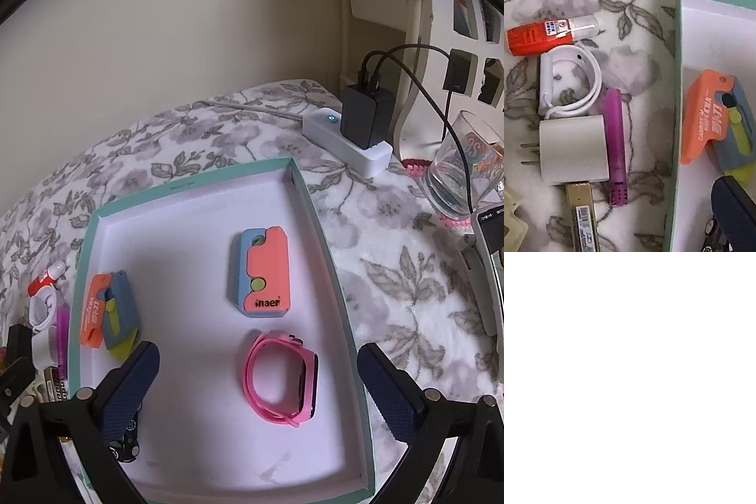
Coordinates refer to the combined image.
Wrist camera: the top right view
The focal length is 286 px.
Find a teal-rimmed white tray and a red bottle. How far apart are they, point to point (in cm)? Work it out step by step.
Teal-rimmed white tray: at (678, 77), depth ≈ 19.7 cm
Red bottle: at (546, 35), depth ≈ 21.9 cm
Gap in the image plane ≈ 10.4 cm
Depth gap = 21.9 - 19.7 = 2.2 cm
Straight-line distance = sqrt(gap in the image plane^2 + depth gap^2) = sqrt(10.4^2 + 2.2^2) = 10.6 cm
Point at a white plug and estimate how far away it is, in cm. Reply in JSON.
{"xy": [573, 151], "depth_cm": 17.3}
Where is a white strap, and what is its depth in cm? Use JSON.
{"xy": [569, 79], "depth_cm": 22.3}
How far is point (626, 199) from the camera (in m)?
0.170
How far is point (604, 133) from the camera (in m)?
0.177
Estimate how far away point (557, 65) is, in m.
0.228
